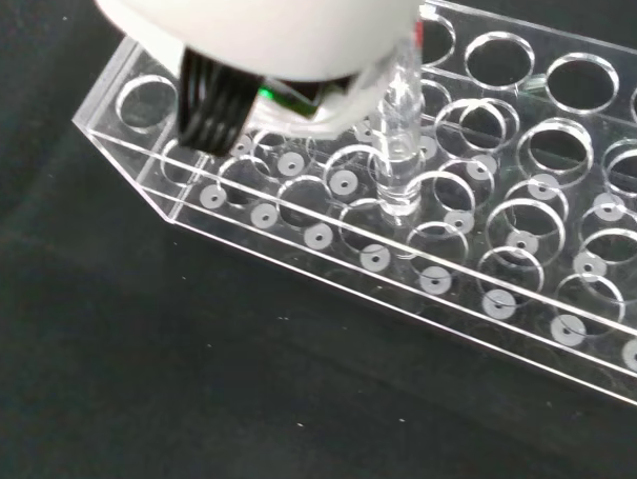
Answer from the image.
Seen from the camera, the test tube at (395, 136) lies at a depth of twenty centimetres.
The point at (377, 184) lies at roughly twenty-five centimetres from the camera.
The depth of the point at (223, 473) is twenty-two centimetres.
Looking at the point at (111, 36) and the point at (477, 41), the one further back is the point at (111, 36).
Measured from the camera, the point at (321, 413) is twenty-three centimetres away.
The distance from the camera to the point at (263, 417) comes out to twenty-three centimetres.
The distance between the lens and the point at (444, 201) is twenty-five centimetres.
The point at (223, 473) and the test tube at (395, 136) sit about thirteen centimetres from each other.
